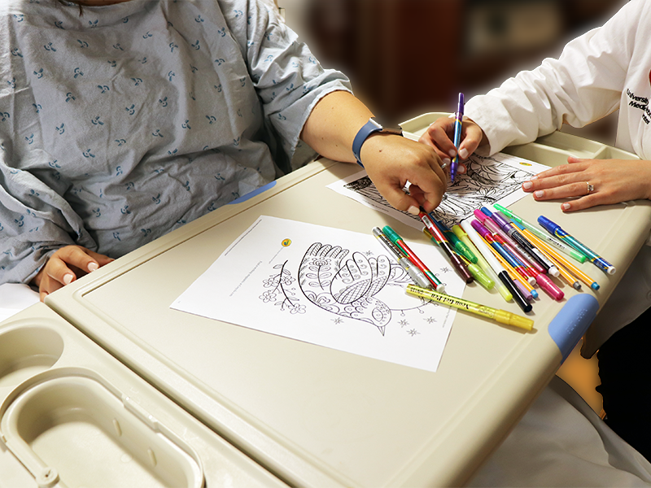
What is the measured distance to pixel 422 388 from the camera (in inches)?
16.5

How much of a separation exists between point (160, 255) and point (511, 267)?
17.8 inches

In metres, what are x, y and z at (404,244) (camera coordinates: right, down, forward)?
(0.10, 0.00, 0.60)

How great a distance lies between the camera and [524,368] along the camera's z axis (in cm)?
43

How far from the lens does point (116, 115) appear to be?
28.9 inches

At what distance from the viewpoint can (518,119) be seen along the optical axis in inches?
32.6

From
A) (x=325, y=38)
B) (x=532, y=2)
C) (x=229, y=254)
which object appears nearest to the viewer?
(x=229, y=254)

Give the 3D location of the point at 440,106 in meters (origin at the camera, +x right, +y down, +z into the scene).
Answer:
(0.48, -0.57, 1.89)

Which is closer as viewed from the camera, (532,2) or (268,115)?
(268,115)

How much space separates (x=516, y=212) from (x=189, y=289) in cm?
47

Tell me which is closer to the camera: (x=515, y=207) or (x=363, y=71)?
(x=515, y=207)

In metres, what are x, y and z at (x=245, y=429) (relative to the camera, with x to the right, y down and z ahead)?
(-0.07, 0.16, 0.39)

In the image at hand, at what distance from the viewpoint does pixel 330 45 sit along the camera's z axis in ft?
6.69

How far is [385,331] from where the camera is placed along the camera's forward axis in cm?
48

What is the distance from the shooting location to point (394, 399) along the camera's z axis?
0.41 m

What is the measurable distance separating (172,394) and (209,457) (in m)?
0.08

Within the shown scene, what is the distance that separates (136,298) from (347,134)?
0.44 meters

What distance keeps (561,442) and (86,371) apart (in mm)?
599

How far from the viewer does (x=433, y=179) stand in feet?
2.14

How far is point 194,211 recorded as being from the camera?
0.82m

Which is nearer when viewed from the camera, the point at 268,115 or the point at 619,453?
the point at 619,453

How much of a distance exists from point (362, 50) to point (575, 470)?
183 cm

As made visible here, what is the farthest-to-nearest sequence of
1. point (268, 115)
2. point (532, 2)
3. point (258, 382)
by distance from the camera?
point (532, 2) > point (268, 115) > point (258, 382)
